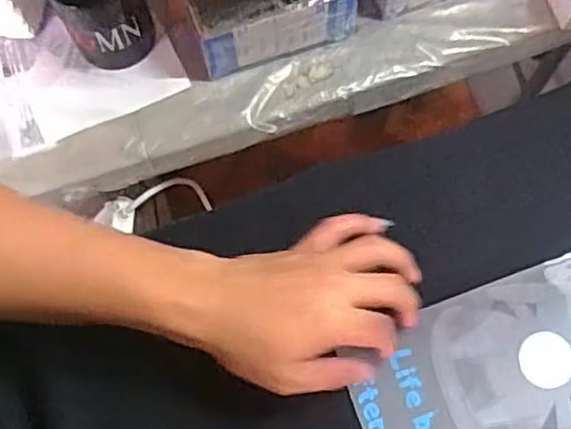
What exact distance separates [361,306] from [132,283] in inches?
5.54

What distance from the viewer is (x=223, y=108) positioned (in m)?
0.673

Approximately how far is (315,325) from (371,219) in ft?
0.313

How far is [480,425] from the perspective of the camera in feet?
1.465

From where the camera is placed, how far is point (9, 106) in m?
0.692

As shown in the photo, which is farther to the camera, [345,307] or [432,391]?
[432,391]

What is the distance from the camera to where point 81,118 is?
683 millimetres

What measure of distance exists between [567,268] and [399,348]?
14.0cm

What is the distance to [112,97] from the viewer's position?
689 mm

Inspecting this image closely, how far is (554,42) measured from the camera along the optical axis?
71.1cm

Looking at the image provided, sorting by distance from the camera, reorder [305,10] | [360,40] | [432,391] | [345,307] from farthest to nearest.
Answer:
[360,40] > [305,10] > [432,391] > [345,307]

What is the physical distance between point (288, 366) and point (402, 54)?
401 mm

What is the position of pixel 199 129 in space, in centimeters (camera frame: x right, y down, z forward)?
(-8.3, -8.2, 66.9)

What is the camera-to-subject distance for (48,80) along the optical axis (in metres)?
0.696

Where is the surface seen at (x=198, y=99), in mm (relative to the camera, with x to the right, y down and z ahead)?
(-84, -111, 676)

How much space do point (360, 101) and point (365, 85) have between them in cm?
2.0

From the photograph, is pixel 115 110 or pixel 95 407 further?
pixel 115 110

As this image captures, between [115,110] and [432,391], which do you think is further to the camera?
[115,110]

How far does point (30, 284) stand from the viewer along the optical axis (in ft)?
1.290

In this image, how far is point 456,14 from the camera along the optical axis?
70.2 cm

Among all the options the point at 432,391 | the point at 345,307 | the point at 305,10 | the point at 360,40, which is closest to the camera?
the point at 345,307

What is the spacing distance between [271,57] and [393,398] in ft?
1.212

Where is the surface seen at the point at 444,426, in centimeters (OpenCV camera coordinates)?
(11.1, 14.8, 44.6)
